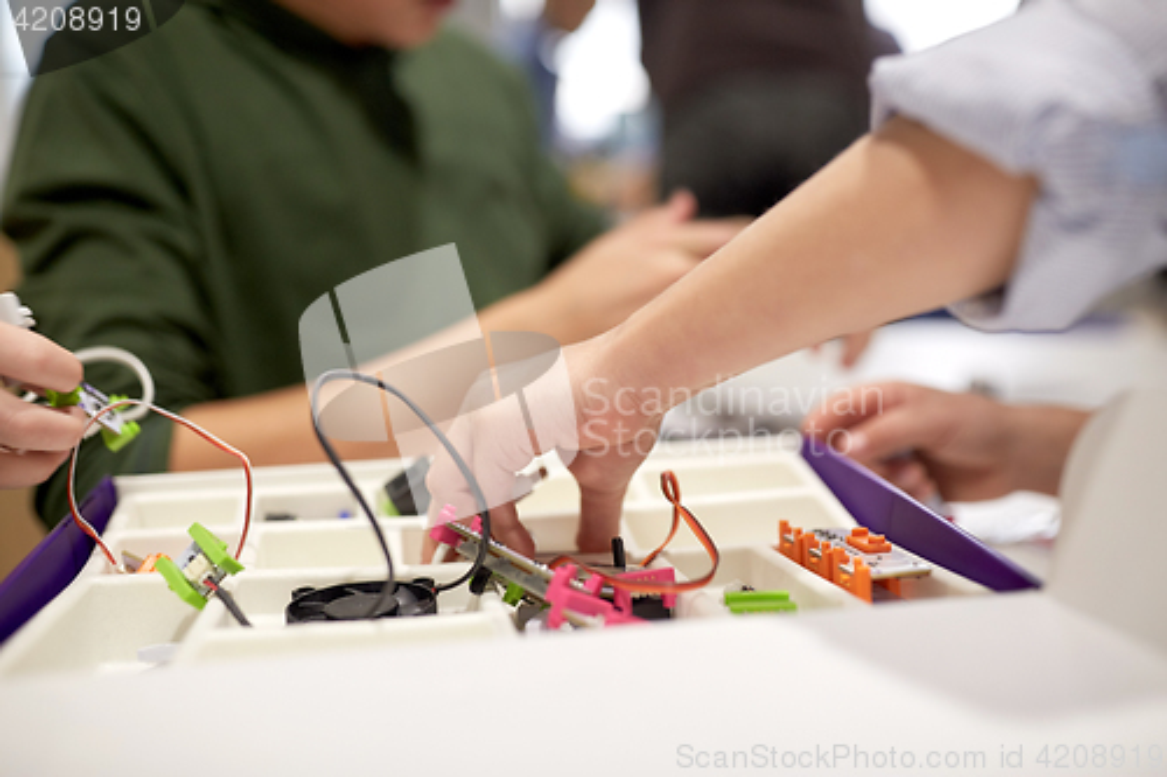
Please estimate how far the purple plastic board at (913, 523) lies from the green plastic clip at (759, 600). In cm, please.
8.7 cm
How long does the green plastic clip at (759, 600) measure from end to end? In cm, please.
2.7 cm
